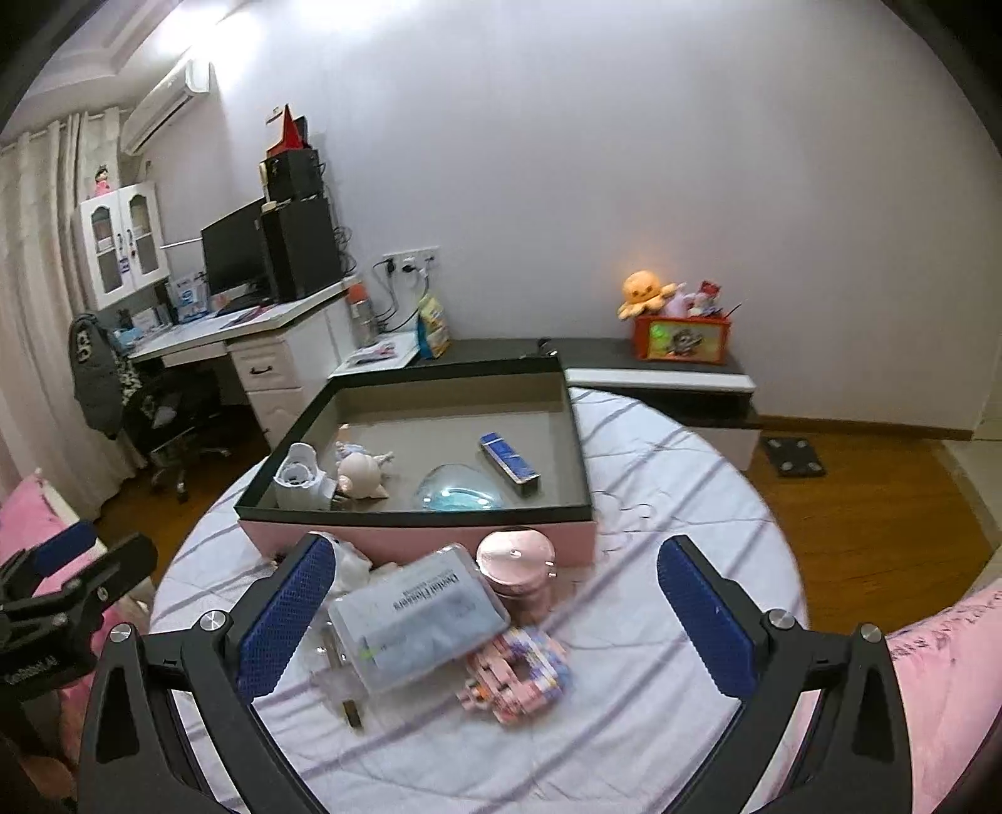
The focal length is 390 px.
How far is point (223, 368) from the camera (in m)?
1.927
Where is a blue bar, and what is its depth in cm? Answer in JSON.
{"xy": [509, 458], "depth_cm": 34.1}
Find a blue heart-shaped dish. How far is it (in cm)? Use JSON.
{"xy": [460, 492], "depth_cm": 29.6}
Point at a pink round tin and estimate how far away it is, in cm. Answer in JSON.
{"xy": [516, 556], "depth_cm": 21.7}
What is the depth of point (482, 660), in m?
0.188
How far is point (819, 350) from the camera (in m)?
1.195
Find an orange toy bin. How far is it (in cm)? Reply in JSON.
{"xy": [682, 334], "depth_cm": 114.3}
